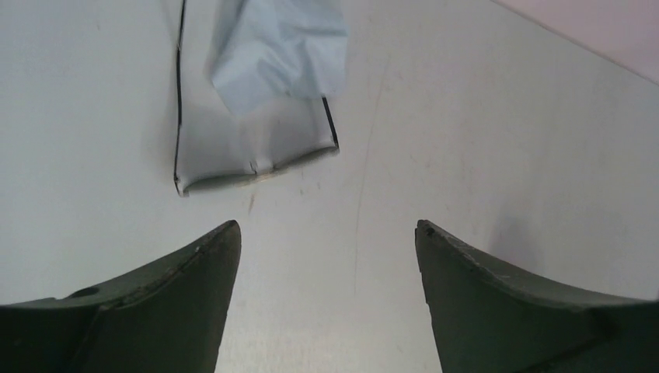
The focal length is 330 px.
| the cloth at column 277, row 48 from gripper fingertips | 20.9 centimeters. |
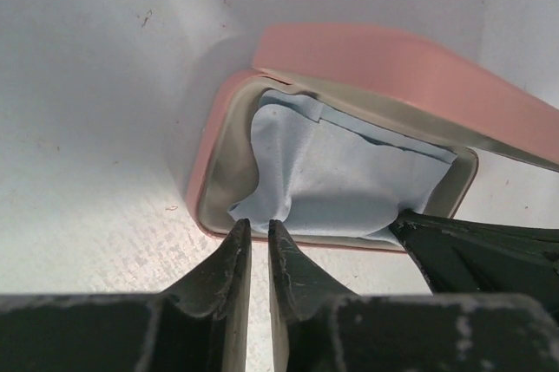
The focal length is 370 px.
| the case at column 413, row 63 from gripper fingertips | 9.0 centimeters. |
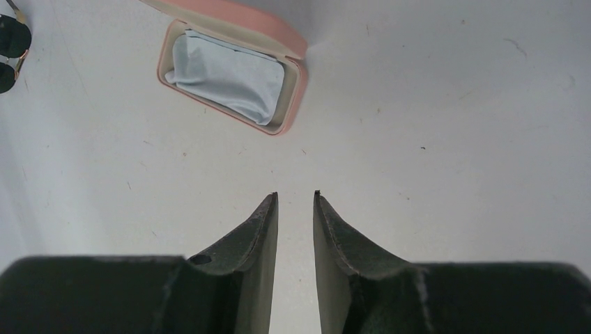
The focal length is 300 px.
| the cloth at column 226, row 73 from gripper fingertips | 19.4 centimeters. |
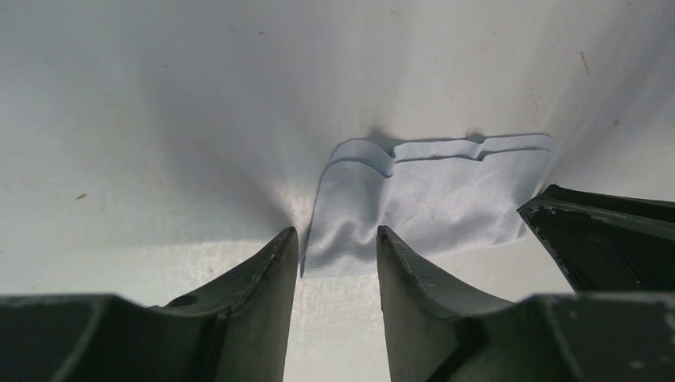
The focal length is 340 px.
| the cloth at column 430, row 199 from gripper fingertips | 5.4 centimeters. |
